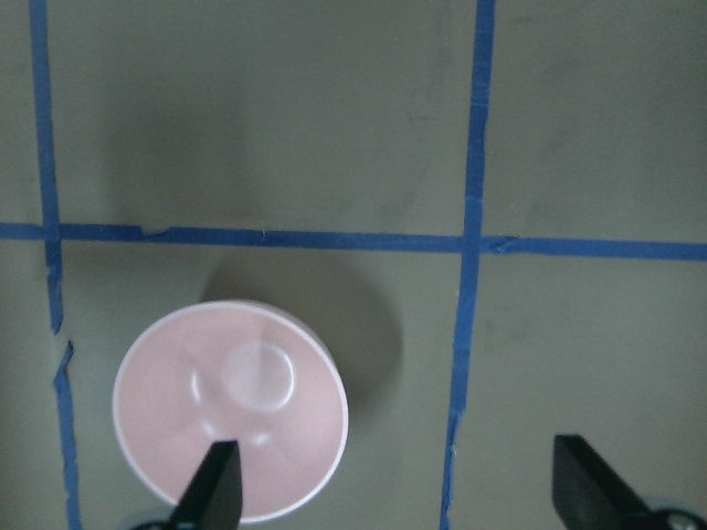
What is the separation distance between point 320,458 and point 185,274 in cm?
13.1

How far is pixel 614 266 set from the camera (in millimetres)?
288

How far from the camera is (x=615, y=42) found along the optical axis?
267 millimetres

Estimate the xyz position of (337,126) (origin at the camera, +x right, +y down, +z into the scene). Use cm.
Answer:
(-1.0, -7.7, 28.2)

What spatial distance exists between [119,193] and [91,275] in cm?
5.3

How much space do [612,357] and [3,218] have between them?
36.5 cm

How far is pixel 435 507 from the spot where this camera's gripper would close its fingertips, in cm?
19.0

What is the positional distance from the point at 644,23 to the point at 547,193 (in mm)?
98

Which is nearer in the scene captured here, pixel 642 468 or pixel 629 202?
pixel 629 202

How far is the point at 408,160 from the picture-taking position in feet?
0.929

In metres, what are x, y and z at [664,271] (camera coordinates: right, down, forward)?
(0.174, 0.002, 0.287)

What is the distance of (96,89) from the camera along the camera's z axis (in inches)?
11.20

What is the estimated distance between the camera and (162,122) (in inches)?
11.25

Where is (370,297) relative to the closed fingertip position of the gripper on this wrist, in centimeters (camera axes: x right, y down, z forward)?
(-0.3, -4.0, 13.8)

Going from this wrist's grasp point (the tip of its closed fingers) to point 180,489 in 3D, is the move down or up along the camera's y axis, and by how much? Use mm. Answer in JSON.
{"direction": "down", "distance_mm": 62}

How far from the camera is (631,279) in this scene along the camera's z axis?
0.289 metres

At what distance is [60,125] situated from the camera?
289 mm

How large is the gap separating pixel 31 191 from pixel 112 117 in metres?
0.066

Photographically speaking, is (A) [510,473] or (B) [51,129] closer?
(B) [51,129]

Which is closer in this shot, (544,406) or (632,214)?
(632,214)

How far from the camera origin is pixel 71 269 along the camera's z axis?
0.999ft

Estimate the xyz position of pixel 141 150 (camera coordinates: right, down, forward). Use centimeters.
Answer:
(-12.0, -6.6, 28.9)

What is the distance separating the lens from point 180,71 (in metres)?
0.280

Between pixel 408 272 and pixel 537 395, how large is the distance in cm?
10.7

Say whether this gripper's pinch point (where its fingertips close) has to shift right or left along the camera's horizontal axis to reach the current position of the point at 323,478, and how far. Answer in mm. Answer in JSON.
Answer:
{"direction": "left", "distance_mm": 29}
